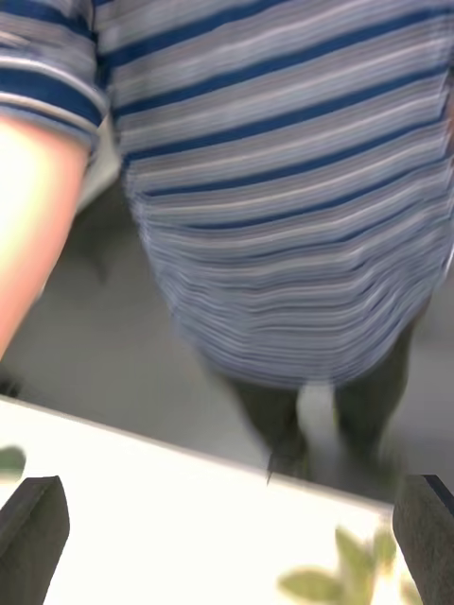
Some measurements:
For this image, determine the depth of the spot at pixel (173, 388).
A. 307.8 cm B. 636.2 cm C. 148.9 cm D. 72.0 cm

C. 148.9 cm

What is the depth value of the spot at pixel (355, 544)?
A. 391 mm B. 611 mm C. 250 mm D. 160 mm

A. 391 mm

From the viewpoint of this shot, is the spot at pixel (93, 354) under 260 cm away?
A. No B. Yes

B. Yes

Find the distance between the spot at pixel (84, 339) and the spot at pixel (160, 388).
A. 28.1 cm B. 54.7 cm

B. 54.7 cm

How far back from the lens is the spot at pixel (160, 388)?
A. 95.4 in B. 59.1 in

B. 59.1 in

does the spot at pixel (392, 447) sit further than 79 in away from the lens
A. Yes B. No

B. No

